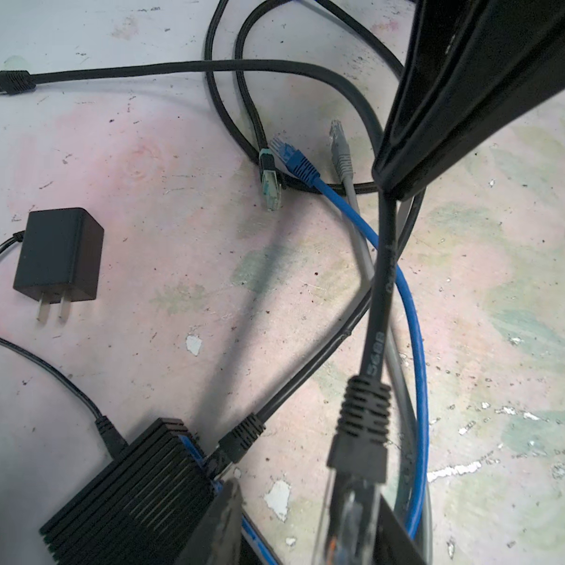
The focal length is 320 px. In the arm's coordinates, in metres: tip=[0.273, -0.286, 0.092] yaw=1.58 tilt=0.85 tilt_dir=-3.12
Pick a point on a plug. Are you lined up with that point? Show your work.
Plug: at (58, 269)
Where the gripper would land if lowered straight down: (295, 470)
Error right in the image: about -0.136 m
Error up in the image: about 0.101 m
Image right, in the arm's axes = (cos(yaw), sin(yaw)) = (cos(1.58), sin(1.58)) = (-0.009, 1.000)
Image up, in the arm's axes = (-sin(yaw), cos(yaw)) = (-1.000, -0.009)
Move = error right * image right + error up * image up = -0.136 * (-0.009, 1.000) + 0.101 * (-1.000, -0.009) = (-0.100, -0.137) m
New position = tip + move = (0.273, -0.286) + (-0.100, -0.137) = (0.173, -0.423) m
Distance to move = sqrt((-0.100)^2 + (-0.137)^2) = 0.170 m
Lined up (within 0.02 m)? 0.170 >= 0.02, so no
